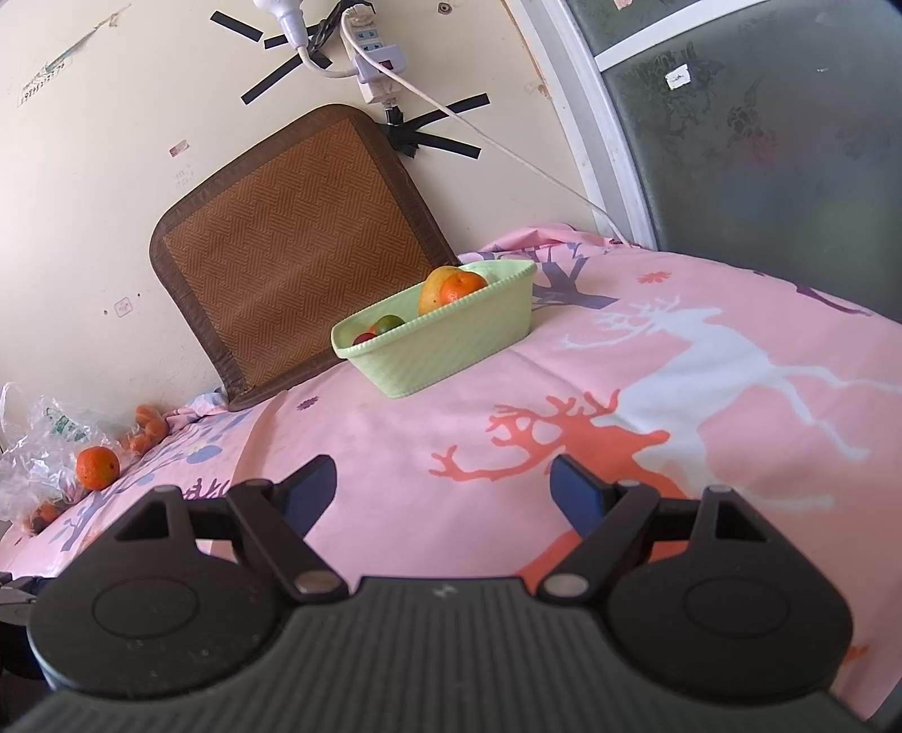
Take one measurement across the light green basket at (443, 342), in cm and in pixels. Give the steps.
Physical size ≈ 14.9 cm
Opposite edges: (355, 366), (531, 284)
Size in the image = √((531 - 355)² + (366 - 284)²) = 194 px
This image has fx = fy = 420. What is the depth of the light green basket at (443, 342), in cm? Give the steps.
Depth = focal length × physical size / size in the image = 420 × 14.9 / 194 = 32.3 cm
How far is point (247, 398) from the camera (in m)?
0.53
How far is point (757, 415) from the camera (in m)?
0.15
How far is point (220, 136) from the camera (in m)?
0.50
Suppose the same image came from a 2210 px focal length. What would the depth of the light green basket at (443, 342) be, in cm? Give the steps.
Depth = focal length × physical size / size in the image = 2210 × 14.9 / 194 = 169.7 cm
